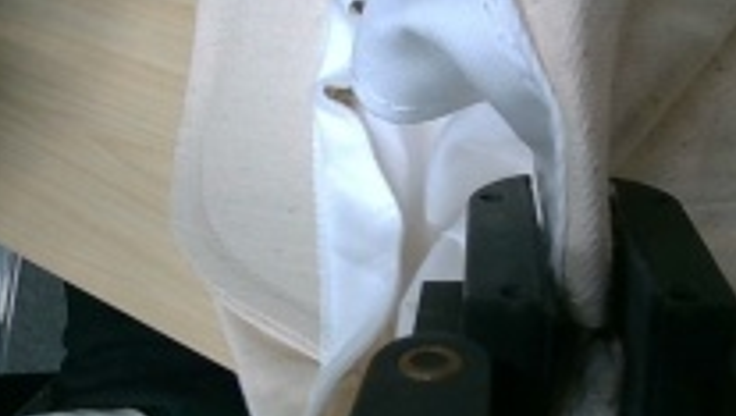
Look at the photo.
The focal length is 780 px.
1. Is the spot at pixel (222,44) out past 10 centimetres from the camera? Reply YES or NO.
YES
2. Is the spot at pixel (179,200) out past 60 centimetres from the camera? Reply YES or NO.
NO
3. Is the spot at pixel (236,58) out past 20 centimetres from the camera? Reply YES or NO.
YES
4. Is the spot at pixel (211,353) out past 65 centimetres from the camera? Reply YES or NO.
NO
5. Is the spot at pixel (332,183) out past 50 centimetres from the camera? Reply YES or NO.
NO
